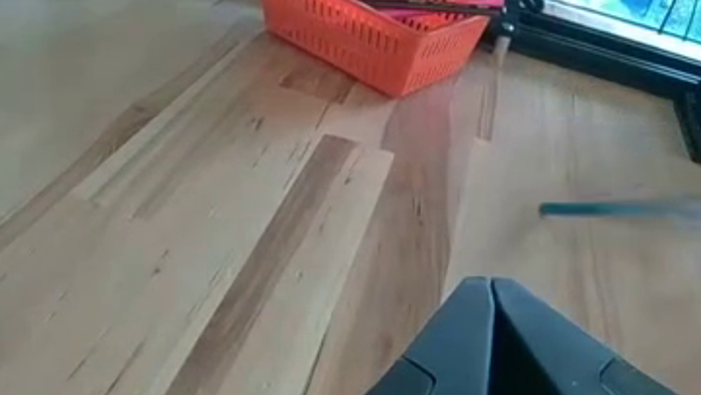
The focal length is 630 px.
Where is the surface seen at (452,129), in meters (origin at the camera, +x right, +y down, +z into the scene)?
(0.069, -0.045, 0.414)

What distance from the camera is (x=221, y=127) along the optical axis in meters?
0.368

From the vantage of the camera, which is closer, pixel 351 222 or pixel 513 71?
pixel 351 222

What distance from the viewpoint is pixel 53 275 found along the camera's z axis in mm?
263

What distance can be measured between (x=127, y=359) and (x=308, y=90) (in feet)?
0.759

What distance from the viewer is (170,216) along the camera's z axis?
301mm

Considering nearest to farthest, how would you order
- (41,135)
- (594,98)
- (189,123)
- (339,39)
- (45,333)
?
(45,333), (41,135), (189,123), (339,39), (594,98)

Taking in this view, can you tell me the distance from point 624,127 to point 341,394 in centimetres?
33.8

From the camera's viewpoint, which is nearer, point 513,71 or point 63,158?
point 63,158

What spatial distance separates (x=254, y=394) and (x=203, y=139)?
167 mm

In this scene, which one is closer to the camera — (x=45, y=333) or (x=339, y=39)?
(x=45, y=333)

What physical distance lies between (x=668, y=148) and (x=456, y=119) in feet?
0.560

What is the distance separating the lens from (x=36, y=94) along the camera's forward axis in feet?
1.188

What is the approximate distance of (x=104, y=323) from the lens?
0.248m

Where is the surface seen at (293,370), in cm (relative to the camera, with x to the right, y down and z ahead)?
(-2.1, 6.5, 24.3)

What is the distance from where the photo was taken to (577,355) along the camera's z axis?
7.2cm

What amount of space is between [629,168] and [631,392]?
1.283 feet

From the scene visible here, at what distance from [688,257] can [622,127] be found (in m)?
0.152

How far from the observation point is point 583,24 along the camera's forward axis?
0.571 meters

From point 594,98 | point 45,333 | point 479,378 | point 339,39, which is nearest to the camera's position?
point 479,378

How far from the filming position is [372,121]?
404 mm

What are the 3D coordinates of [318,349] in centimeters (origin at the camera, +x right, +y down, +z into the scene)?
(-1.2, 6.0, 25.3)

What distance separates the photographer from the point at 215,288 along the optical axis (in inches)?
10.62
